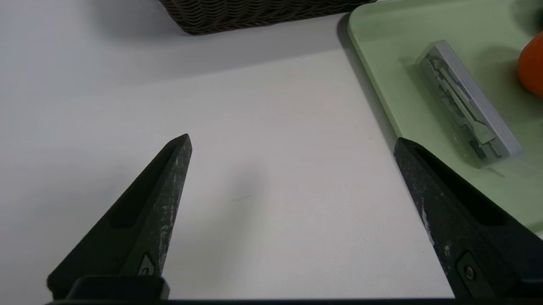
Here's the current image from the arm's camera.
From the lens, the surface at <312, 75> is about 27.6cm away.
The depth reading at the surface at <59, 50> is 26.9cm.
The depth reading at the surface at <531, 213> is 23.3cm.
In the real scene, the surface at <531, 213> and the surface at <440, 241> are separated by 22.2cm, point to point.
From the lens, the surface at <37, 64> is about 26.1cm away.
